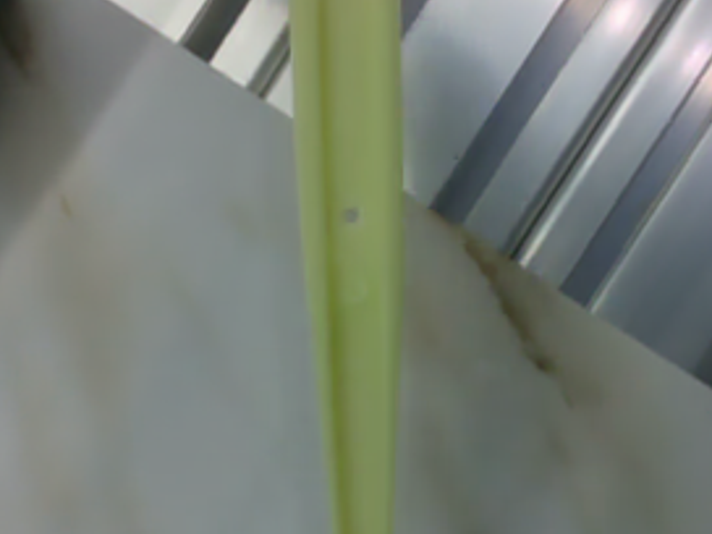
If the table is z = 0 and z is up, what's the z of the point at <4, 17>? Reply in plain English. Relative to the table, the height of the point at <4, 17> is 0.0 cm.
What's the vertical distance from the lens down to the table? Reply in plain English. The lens's height over the table is 30.8 cm.
